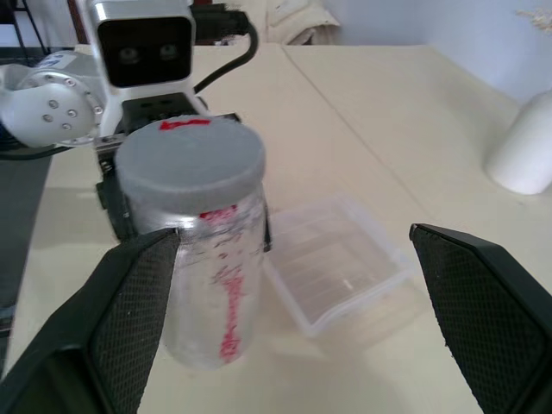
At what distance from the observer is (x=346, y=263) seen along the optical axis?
30.9 cm

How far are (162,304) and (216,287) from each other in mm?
39

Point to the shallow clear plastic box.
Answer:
[338, 261]

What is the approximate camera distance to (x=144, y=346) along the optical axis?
0.244ft

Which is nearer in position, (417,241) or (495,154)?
(417,241)

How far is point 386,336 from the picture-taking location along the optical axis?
0.263 m

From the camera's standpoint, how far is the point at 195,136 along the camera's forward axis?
0.394 ft

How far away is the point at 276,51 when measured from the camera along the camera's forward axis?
678 millimetres

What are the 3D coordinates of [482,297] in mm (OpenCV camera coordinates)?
(43, 19, 69)

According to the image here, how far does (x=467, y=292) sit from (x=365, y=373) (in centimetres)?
19.6

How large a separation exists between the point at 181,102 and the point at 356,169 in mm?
288

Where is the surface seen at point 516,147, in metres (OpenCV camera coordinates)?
(0.301, -0.071, 0.417)

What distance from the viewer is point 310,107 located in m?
0.525

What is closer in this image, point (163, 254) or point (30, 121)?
point (163, 254)

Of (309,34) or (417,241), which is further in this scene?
(309,34)

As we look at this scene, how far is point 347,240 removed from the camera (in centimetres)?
32.9

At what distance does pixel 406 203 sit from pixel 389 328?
6.44 inches

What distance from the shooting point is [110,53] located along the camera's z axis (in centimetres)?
15.0
